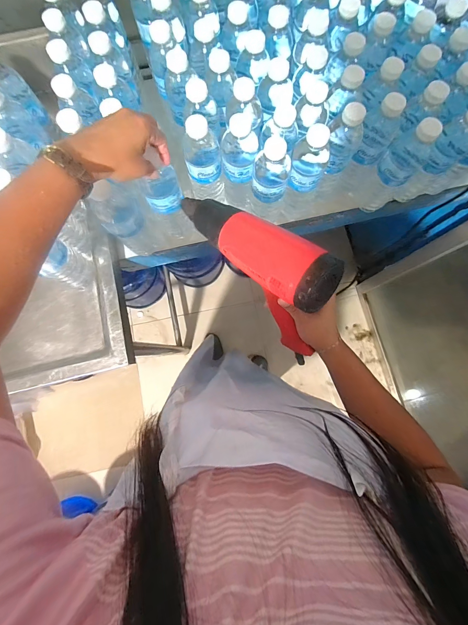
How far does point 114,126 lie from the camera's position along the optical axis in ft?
0.980

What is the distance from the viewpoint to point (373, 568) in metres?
0.183

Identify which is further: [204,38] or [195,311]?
[195,311]

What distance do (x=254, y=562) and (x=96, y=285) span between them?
496mm

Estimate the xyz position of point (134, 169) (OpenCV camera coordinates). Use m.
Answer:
(-0.115, -0.167, 0.325)

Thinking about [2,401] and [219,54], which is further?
[219,54]

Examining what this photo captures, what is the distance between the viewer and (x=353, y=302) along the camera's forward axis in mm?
1440

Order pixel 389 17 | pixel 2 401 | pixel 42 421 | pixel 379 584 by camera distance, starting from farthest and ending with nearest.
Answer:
pixel 42 421 → pixel 389 17 → pixel 2 401 → pixel 379 584

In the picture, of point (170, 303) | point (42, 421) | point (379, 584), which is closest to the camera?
point (379, 584)

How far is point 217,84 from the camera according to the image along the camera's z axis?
0.440 meters

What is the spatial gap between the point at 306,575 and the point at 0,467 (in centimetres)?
18.4

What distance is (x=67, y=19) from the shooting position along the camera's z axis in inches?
17.80

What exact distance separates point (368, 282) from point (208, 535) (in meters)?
1.337

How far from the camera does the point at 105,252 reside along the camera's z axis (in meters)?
0.548

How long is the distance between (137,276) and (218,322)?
18.95 inches

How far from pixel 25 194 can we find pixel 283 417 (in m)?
0.317

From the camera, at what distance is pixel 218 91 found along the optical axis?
1.465 feet

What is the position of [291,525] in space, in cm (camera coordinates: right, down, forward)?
(3.7, 13.6, 19.8)

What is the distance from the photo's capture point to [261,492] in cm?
21.8

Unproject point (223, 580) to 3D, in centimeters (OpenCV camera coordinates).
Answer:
(-0.5, 13.8, 16.2)

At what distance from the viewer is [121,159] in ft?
1.006

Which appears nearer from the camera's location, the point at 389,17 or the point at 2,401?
the point at 2,401

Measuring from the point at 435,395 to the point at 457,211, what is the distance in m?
0.981
